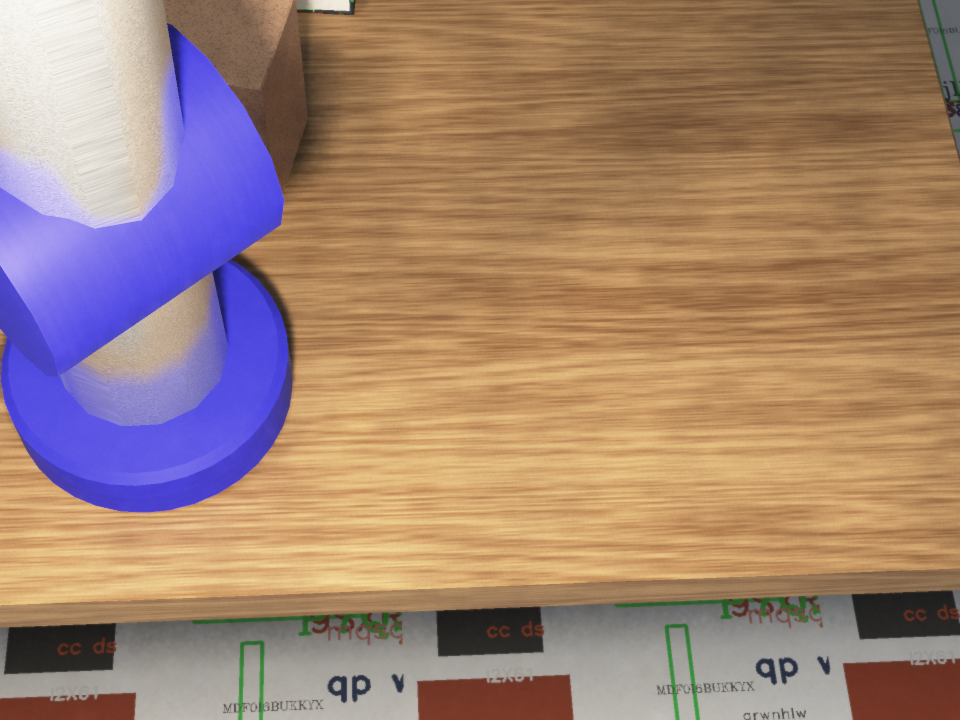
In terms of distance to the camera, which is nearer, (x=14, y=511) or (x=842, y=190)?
(x=14, y=511)

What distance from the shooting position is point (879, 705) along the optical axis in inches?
50.92

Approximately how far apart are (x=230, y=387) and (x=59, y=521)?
0.096 meters

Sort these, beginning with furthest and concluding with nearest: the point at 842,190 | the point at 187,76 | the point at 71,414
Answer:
the point at 842,190 > the point at 71,414 > the point at 187,76

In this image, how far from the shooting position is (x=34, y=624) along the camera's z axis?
684mm

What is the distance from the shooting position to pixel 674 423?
0.715 meters

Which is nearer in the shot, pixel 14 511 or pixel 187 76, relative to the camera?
pixel 187 76

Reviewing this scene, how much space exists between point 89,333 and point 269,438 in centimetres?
14.9

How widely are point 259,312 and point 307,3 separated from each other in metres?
0.217

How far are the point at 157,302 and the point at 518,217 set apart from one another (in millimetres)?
243

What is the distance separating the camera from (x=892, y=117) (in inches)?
31.94

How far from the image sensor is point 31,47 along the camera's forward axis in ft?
1.484

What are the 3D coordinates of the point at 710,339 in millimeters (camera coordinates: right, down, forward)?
(110, -10, 739)

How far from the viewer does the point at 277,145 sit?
0.742 m

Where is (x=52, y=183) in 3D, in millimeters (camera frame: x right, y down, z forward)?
(-142, -58, 514)

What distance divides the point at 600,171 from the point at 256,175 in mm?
262

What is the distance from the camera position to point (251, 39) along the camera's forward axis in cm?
70.5

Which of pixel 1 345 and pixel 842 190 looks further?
pixel 842 190

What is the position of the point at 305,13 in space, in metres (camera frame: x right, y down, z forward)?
(-0.094, -0.187, 0.835)

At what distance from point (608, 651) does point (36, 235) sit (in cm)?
87.3

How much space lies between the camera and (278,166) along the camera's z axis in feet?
2.467

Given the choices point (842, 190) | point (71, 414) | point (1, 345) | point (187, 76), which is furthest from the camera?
point (842, 190)

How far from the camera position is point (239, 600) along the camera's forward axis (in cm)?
67.2
